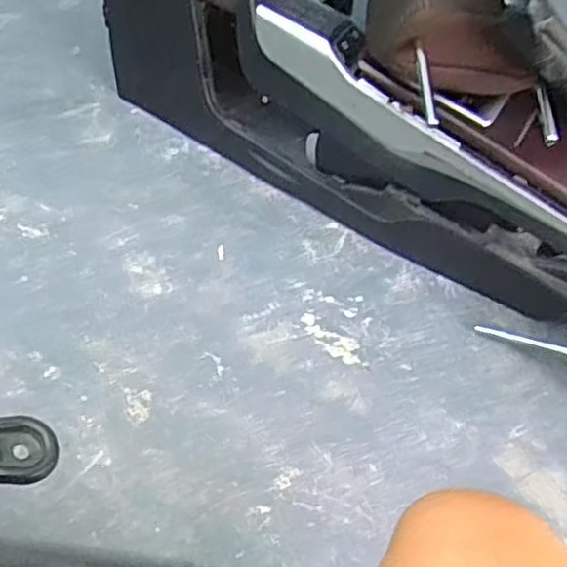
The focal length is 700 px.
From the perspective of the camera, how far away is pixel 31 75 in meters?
1.345

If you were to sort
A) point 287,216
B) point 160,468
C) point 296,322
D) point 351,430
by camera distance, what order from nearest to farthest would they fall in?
1. point 160,468
2. point 351,430
3. point 296,322
4. point 287,216

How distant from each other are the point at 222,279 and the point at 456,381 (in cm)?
36.8

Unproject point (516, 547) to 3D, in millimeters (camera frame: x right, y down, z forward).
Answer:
(156, 177, 463)

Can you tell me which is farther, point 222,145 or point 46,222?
point 222,145

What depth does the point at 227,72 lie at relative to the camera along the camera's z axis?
1.157 m

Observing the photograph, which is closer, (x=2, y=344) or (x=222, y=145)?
(x=2, y=344)

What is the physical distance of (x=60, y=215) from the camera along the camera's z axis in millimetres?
1097

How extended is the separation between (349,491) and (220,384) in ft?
0.720

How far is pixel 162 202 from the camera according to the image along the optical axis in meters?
1.149

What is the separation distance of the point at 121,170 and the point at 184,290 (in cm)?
28.9

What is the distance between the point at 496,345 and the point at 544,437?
15.5cm

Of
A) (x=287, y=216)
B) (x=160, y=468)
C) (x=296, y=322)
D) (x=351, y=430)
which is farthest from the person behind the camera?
(x=287, y=216)

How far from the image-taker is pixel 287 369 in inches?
37.56

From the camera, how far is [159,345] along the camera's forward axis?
945 millimetres

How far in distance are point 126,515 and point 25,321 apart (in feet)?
1.078

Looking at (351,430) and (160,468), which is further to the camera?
(351,430)

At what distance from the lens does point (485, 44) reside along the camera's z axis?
39.19 inches

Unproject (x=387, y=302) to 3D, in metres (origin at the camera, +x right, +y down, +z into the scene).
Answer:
(0.155, 0.031, 1.071)

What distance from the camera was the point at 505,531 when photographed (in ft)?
1.569

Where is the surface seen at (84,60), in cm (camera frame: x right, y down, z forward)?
(-38.6, -42.3, 138.5)

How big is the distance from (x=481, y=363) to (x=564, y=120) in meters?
0.335

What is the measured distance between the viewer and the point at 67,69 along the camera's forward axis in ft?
4.472
